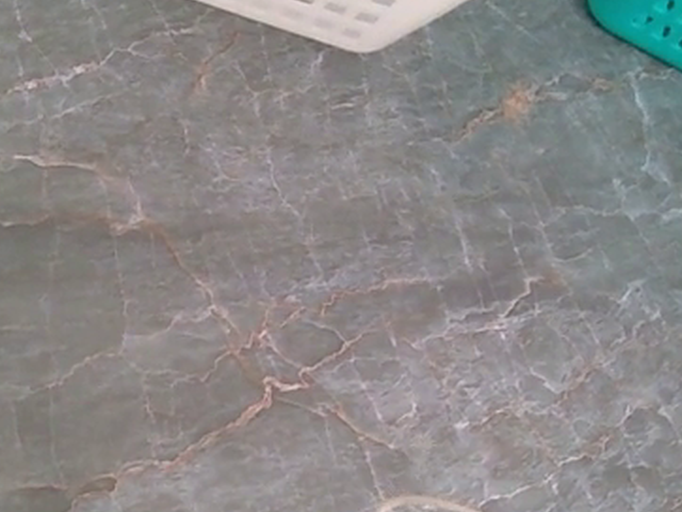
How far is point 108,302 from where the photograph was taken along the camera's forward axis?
0.712 feet

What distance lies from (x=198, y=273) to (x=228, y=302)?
1.3 cm

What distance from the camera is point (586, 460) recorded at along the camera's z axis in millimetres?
259

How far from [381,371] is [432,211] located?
0.206 ft

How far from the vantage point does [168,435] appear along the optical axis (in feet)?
0.69

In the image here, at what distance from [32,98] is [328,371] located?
0.412ft

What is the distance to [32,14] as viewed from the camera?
0.24 meters

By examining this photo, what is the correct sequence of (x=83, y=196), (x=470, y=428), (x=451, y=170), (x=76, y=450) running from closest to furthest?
1. (x=76, y=450)
2. (x=83, y=196)
3. (x=470, y=428)
4. (x=451, y=170)

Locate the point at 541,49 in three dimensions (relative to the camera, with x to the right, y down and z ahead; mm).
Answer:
(80, -82, 312)

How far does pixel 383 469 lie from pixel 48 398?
104mm

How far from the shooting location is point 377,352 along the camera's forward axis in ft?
0.80

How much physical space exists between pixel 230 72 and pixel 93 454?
0.442ft

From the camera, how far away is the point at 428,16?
0.24 m

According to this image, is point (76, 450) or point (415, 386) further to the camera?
point (415, 386)

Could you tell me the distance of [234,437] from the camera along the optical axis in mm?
217

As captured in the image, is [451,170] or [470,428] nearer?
[470,428]

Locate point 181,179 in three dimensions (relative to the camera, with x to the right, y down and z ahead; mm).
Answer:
(-51, -24, 238)

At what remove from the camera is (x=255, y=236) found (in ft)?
0.79

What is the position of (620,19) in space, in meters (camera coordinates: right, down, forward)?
(0.111, -0.094, 0.313)

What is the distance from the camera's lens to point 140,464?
8.07 inches

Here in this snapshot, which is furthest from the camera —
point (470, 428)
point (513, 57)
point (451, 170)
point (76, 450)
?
point (513, 57)

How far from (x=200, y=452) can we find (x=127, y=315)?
4.7cm

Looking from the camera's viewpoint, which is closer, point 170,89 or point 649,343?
point 170,89
